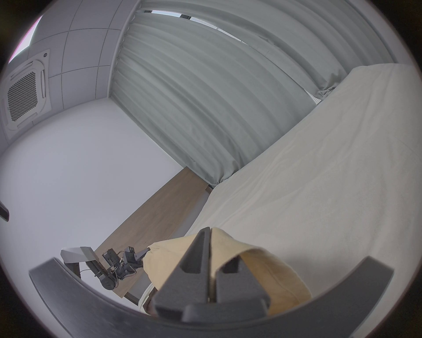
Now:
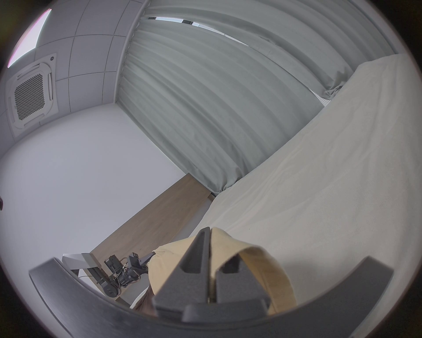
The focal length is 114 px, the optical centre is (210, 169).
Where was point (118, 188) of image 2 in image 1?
[118, 183]
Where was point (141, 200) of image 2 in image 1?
[141, 194]
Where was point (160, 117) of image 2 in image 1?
[157, 112]
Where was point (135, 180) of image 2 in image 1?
[135, 175]
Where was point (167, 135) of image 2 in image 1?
[164, 129]
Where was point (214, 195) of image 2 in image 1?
[212, 187]
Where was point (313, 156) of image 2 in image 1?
[304, 152]
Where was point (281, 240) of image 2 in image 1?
[279, 221]
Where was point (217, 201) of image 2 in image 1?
[215, 193]
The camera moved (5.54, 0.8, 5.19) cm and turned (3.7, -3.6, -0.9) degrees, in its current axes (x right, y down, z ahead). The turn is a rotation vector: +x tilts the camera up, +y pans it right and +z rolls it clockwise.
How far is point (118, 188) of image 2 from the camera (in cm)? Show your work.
In image 1: (118, 183)
Lens distortion: too large to triangulate
Estimated depth ≈ 97.3 cm
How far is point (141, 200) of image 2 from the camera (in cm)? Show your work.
In image 1: (141, 194)
Lens distortion: too large to triangulate
Estimated depth ≈ 103.5 cm
